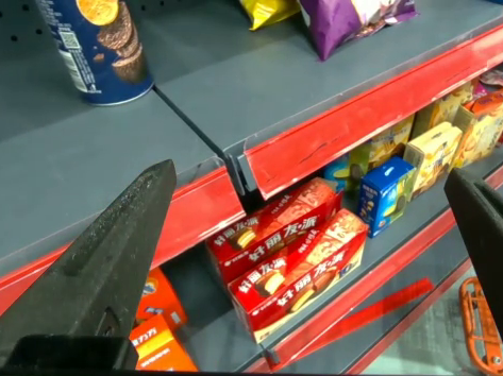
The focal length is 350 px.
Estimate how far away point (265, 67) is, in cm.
33.6
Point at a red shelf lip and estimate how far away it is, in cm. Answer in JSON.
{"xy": [296, 153], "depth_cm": 27.8}
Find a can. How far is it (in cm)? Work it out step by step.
Position in the image: (93, 27)
Endpoints: (63, 59), (135, 26)
Apparent span = sqrt((135 - 63)^2 + (59 - 26)^2) = 79 px
True span: about 6.0 cm
Distance from the camera = focal length * true span / apparent span = 350 * 6.0 / 79 = 26.6 cm
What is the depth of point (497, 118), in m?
0.728
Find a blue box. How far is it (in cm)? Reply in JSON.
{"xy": [387, 181], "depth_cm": 61.3}
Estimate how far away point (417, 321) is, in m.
1.042
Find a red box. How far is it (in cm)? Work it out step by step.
Position in the image: (298, 274)
Endpoints: (241, 316), (362, 222)
Apparent span = sqrt((362 - 241)^2 + (316 - 222)^2) = 153 px
True span: about 24.3 cm
Distance from the camera = focal length * true span / apparent span = 350 * 24.3 / 153 = 55.6 cm
